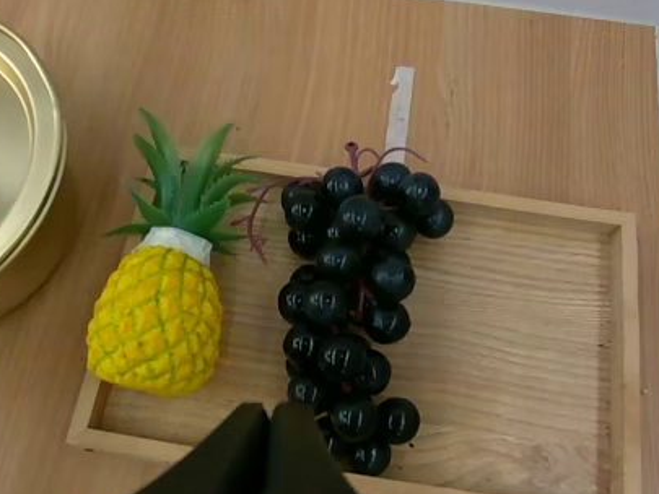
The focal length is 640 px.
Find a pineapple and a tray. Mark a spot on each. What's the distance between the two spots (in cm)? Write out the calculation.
Pineapple: pixel (153, 333), depth ≈ 26.3 cm
Tray: pixel (519, 358), depth ≈ 31.9 cm
Offset in the image plane ≈ 16.9 cm
Depth offset = 31.9 - 26.3 = 5.6 cm
Distance = sqrt(offset in the image plane^2 + depth offset^2) = sqrt(16.9^2 + 5.6^2) = 17.8 cm
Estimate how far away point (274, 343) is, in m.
0.320
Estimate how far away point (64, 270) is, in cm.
34.1
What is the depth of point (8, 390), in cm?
31.8
